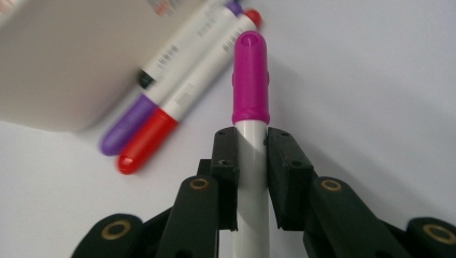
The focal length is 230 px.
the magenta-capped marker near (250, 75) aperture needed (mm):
16
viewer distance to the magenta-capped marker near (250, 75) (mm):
103
